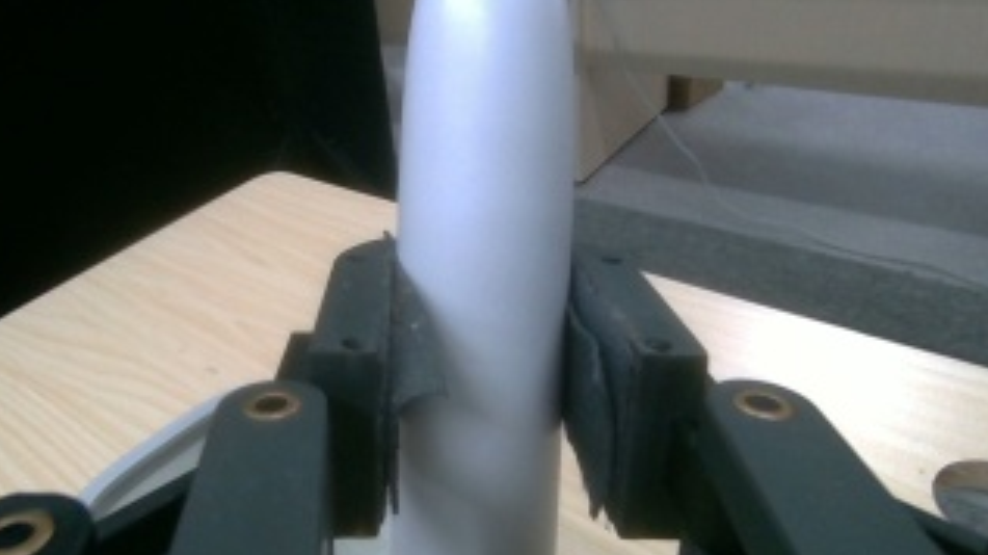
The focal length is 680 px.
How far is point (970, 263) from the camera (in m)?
1.32
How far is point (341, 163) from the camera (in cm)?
118.3
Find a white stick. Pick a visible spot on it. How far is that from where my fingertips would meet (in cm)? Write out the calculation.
Where the fingertips would meet: pixel (466, 288), depth ≈ 11.2 cm
White stick: pixel (490, 85), depth ≈ 8.7 cm
Forward = object depth − fingertip depth = 8.7 − 11.2 = -2.5 cm
Right of the fingertips ≈ 0.1 cm
Down from the fingertips ≈ -2.7 cm
Total distance = √(forward² + right² + down²) = √((-2.5)² + 0.1² + (-2.7)²) = 3.7 cm
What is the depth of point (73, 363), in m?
0.42
